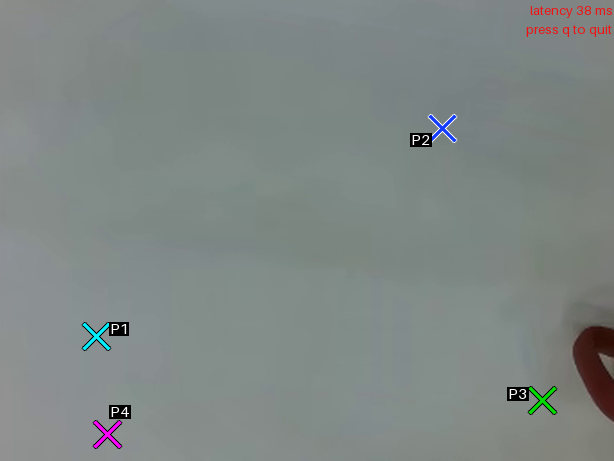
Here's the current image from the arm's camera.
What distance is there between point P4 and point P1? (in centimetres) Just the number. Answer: 7.0
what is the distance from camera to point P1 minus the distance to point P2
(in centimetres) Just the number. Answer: 8.0
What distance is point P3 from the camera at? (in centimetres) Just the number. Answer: 59.9
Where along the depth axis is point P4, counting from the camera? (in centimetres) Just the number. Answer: 63.2
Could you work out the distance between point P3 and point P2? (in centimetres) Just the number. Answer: 17.8
